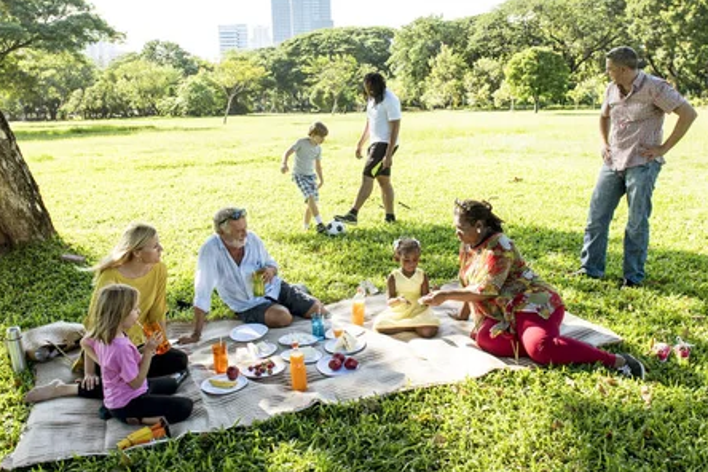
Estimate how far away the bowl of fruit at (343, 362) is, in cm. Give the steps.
Edge pixels: (315, 366), (358, 365)
True size ≈ 32.2 cm
Size in pixels = sqrt((358 - 315)^2 + (366 - 365)^2) = 43 px
Focal length ≈ 530 px
Distance = focal length * true size / size in pixels = 530 * 32.2 / 43 = 396.9 cm
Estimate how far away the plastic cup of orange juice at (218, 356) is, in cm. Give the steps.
Edge pixels: (219, 339), (222, 373)
True size ≈ 25.3 cm
Size in pixels = sqrt((222 - 219)^2 + (373 - 339)^2) = 34 px
Distance = focal length * true size / size in pixels = 530 * 25.3 / 34 = 394.4 cm
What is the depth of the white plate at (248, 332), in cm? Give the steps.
Edge pixels: (229, 334), (267, 331)
True size ≈ 33.1 cm
Size in pixels = sqrt((267 - 229)^2 + (334 - 331)^2) = 38 px
Distance = focal length * true size / size in pixels = 530 * 33.1 / 38 = 461.7 cm
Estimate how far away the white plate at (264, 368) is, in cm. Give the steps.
Edge pixels: (244, 376), (286, 362)
True size ≈ 31.8 cm
Size in pixels = sqrt((286 - 244)^2 + (376 - 362)^2) = 44 px
Distance = focal length * true size / size in pixels = 530 * 31.8 / 44 = 383.0 cm
